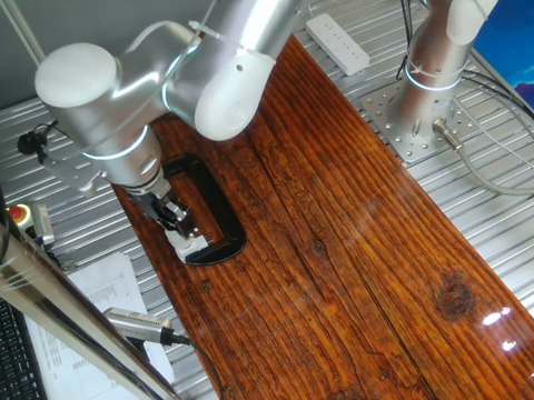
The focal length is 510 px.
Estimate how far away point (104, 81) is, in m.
0.59
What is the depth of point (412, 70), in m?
1.10
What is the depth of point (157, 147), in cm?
75.2
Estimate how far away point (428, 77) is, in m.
1.08
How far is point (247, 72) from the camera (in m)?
0.61
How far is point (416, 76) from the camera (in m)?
1.10
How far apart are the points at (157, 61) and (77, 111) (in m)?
0.11
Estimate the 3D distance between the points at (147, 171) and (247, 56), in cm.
25.0
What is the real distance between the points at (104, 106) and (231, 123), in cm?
15.1
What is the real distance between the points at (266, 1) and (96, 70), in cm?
20.6
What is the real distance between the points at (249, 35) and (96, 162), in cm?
28.5
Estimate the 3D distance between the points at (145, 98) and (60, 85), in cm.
10.2
